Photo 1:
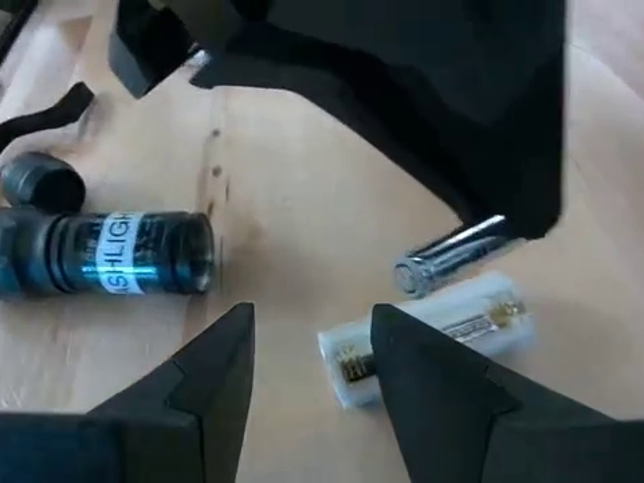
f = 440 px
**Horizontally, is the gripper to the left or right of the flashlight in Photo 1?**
right

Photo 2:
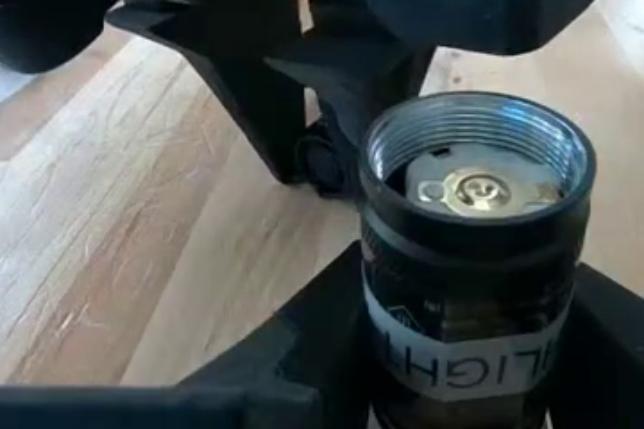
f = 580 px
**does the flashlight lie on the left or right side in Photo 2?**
right

